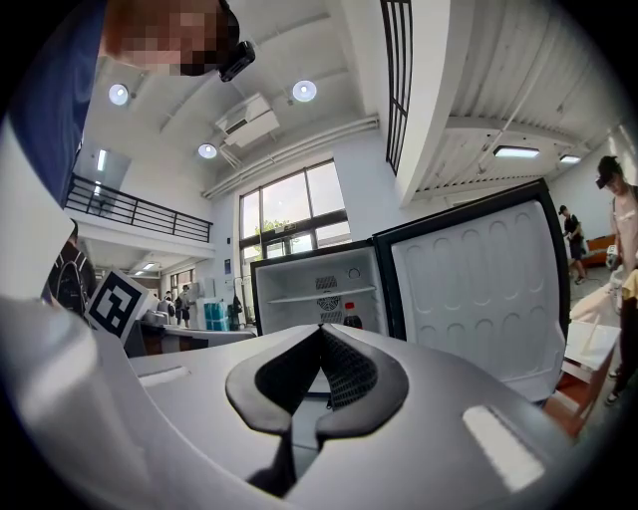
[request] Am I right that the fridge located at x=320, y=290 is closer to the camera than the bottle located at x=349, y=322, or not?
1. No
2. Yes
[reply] 1.
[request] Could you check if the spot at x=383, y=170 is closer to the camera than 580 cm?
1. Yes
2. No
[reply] 1.
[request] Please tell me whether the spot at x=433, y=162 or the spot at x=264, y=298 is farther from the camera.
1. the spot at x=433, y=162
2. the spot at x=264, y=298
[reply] 1.
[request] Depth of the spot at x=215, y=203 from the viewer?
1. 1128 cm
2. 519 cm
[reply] 2.
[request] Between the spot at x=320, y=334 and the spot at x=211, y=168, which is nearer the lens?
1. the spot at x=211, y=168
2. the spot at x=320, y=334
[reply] 2.
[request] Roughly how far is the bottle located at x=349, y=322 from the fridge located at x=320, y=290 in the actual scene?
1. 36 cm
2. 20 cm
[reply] 2.
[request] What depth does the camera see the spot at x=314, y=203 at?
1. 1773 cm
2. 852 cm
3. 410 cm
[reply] 3.
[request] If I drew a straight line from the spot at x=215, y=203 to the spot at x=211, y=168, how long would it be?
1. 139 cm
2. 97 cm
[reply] 1.
